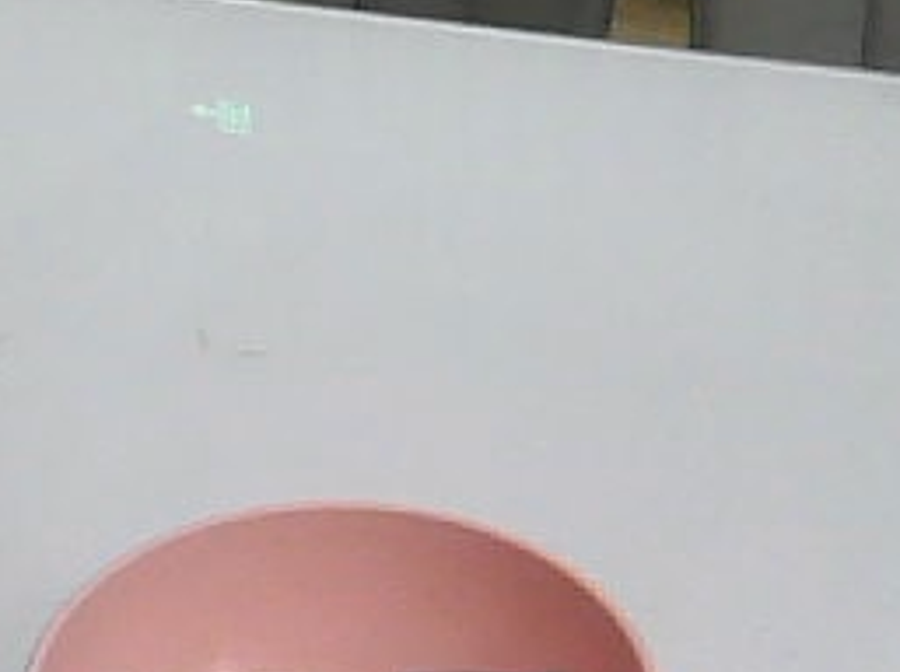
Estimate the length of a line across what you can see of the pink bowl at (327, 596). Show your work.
True size ~ 13.4 cm
Opposite edges: (30, 670), (639, 647)
Size in pixels = sqrt((639 - 30)**2 + (670 - 647)**2) = 609 px
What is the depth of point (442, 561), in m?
0.432
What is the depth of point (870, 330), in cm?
63.9
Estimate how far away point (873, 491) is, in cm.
54.3
